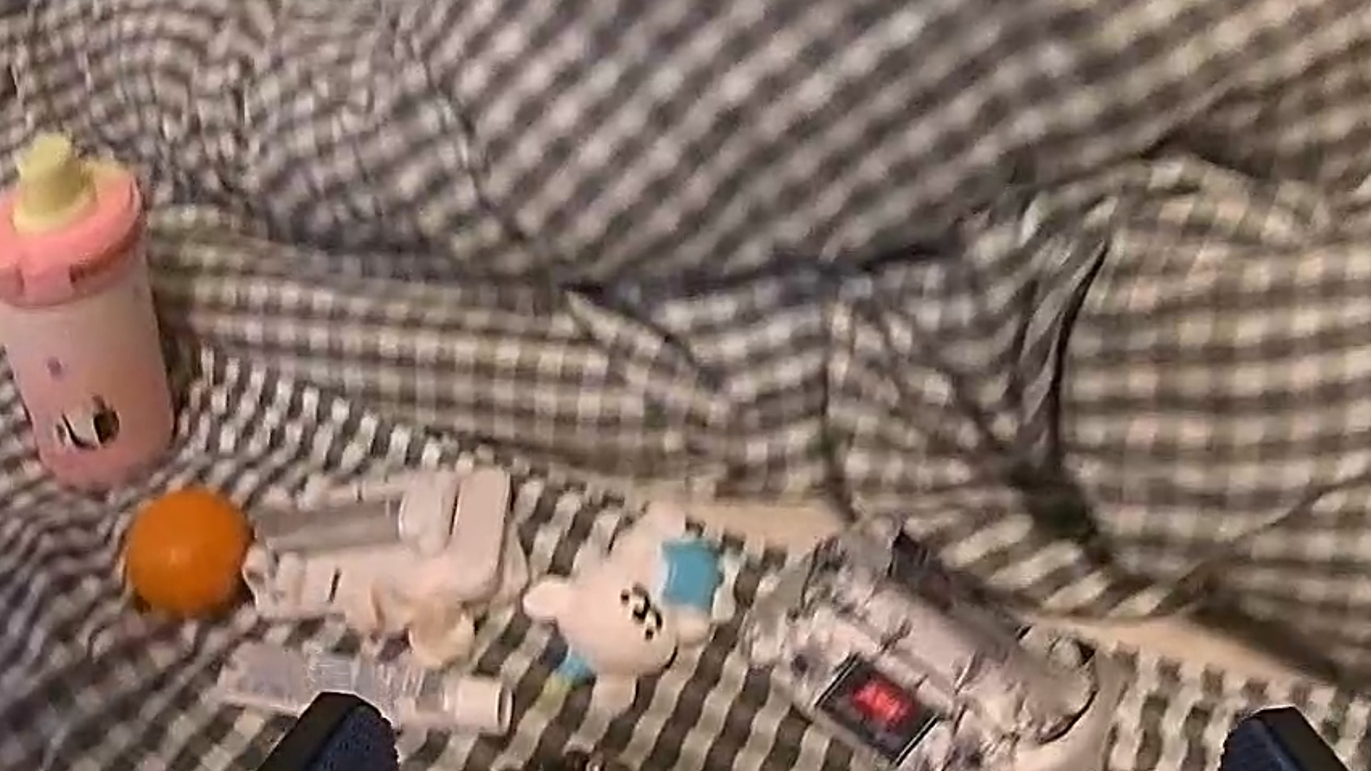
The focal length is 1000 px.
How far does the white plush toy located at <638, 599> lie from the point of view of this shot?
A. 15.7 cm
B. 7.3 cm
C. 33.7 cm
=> C
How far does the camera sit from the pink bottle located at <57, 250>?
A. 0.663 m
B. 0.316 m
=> B
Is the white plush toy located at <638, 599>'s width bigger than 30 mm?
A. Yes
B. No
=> A
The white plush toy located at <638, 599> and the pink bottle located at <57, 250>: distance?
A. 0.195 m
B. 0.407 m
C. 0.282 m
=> C
